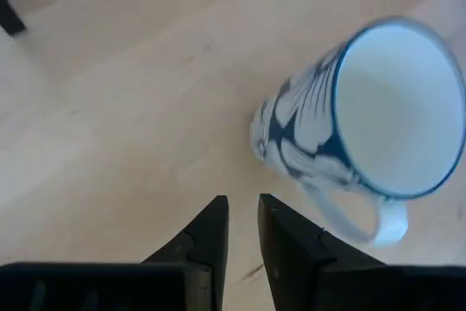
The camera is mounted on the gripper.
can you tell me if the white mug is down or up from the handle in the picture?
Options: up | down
up
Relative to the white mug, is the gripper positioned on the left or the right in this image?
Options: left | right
left
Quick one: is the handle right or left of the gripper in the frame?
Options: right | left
right
